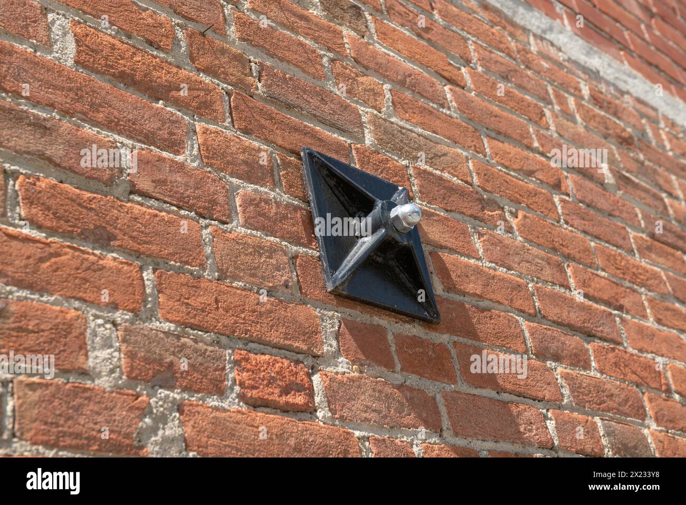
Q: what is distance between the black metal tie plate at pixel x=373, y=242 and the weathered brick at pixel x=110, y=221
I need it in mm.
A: It's about 288 mm.
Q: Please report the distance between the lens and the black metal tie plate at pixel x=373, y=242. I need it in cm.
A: I'd estimate 108.5 cm.
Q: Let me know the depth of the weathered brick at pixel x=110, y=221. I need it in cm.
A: Roughly 95.3 cm.
